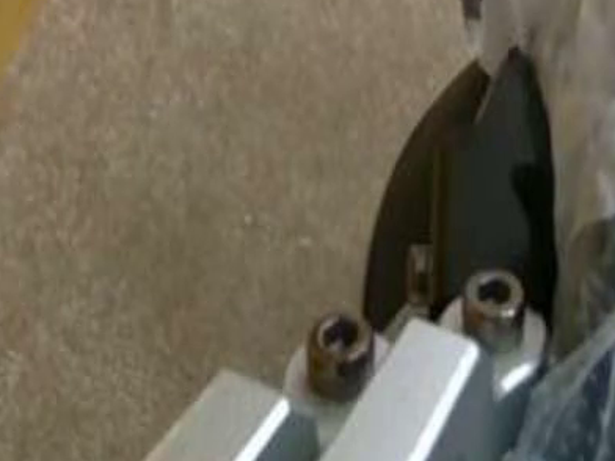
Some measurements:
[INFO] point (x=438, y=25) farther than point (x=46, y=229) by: 8 cm
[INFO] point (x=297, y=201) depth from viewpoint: 48 cm
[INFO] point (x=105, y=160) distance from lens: 47 cm
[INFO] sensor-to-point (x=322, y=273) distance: 47 cm
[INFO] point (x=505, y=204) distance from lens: 12 cm
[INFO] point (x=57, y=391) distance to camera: 43 cm
